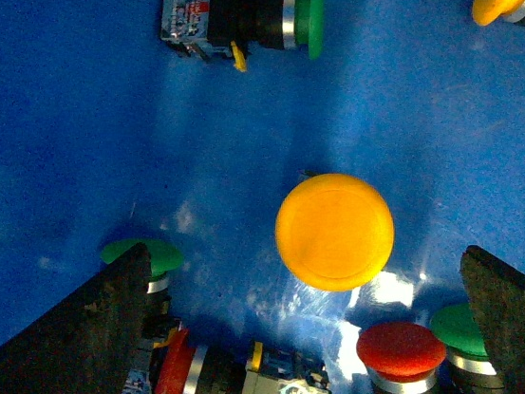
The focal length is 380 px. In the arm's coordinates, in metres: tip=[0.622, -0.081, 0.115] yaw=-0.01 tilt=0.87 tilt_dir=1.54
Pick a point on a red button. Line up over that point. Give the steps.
Red button: at (402, 348)
Where the gripper would land: (292, 257)
Offset right in the image: about 0.051 m
Offset up in the image: about -0.030 m
Image right, in the arm's axes = (cos(yaw), sin(yaw)) = (cos(-0.01), sin(-0.01)) = (1.000, -0.010)
Image up, in the arm's axes = (-sin(yaw), cos(yaw)) = (0.010, 1.000)
Move = offset right * image right + offset up * image up = 0.051 * (1.000, -0.010) + (-0.030) * (0.010, 1.000) = (0.051, -0.031) m
Goal = tip + move = (0.622, -0.081) + (0.051, -0.031) = (0.673, -0.112) m
Distance to move = sqrt(0.051^2 + (-0.031)^2) = 0.060 m
Already lined up (within 0.02 m)? 0.060 >= 0.02, so no
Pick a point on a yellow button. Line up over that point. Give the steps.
Yellow button: at (333, 233)
Where the gripper would land: (292, 257)
Offset right in the image: about 0.013 m
Offset up in the image: about 0.007 m
Image right, in the arm's axes = (cos(yaw), sin(yaw)) = (cos(-0.01), sin(-0.01)) = (1.000, -0.010)
Image up, in the arm's axes = (-sin(yaw), cos(yaw)) = (0.010, 1.000)
Move = offset right * image right + offset up * image up = 0.013 * (1.000, -0.010) + 0.007 * (0.010, 1.000) = (0.013, 0.007) m
Goal = tip + move = (0.622, -0.081) + (0.013, 0.007) = (0.635, -0.074) m
Distance to move = sqrt(0.013^2 + 0.007^2) = 0.015 m
Already lined up (within 0.02 m)? 0.015 < 0.02, so yes
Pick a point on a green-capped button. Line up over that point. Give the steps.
Green-capped button: at (248, 15)
Where the gripper would land: (292, 257)
Offset right in the image: about -0.017 m
Offset up in the image: about 0.104 m
Image right, in the arm's axes = (cos(yaw), sin(yaw)) = (cos(-0.01), sin(-0.01)) = (1.000, -0.010)
Image up, in the arm's axes = (-sin(yaw), cos(yaw)) = (0.010, 1.000)
Move = offset right * image right + offset up * image up = -0.017 * (1.000, -0.010) + 0.104 * (0.010, 1.000) = (-0.016, 0.104) m
Goal = tip + move = (0.622, -0.081) + (-0.016, 0.104) = (0.606, 0.023) m
Distance to move = sqrt((-0.016)^2 + 0.104^2) = 0.105 m
Already lined up (within 0.02 m)? 0.105 >= 0.02, so no
